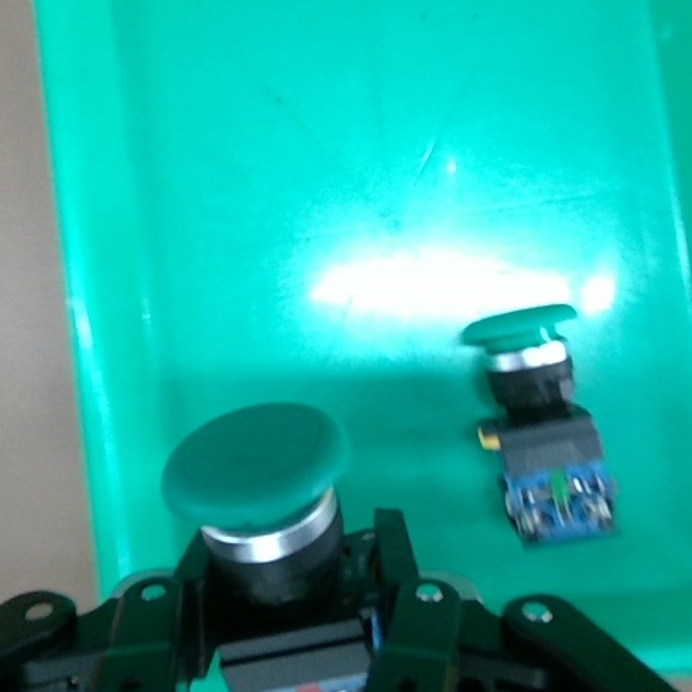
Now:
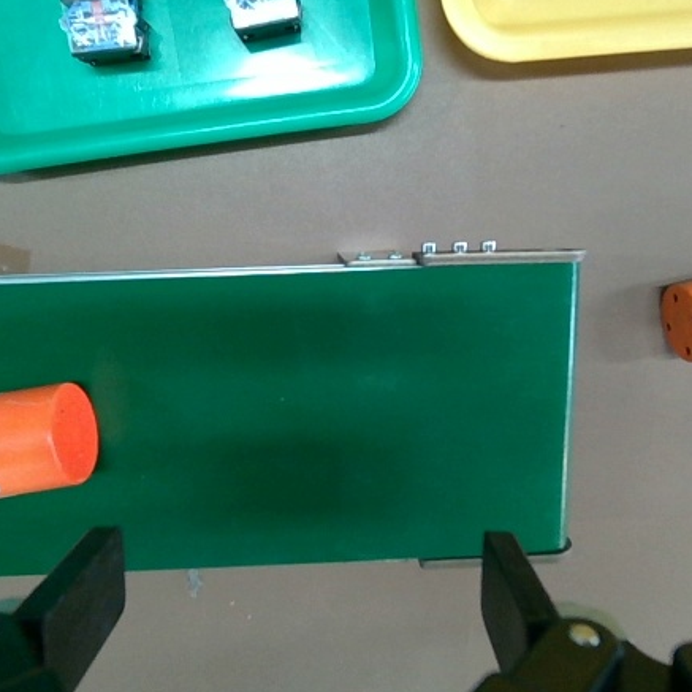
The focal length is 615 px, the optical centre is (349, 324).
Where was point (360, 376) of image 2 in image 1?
out of view
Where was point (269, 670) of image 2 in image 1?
out of view
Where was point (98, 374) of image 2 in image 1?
out of view
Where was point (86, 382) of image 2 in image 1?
out of view
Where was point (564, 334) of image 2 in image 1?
out of view
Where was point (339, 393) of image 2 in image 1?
out of view
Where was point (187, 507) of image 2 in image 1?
out of view
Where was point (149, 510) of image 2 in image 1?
out of view
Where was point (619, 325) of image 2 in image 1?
out of view
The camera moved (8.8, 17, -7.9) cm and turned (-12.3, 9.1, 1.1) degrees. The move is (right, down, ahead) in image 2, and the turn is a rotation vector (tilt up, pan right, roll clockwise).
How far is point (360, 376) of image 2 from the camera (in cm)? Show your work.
In image 1: out of view, so can't triangulate
Depth by eye ≈ 29.2 cm
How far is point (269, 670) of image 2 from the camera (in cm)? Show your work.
In image 1: out of view, so can't triangulate
Depth by eye ≈ 40.0 cm
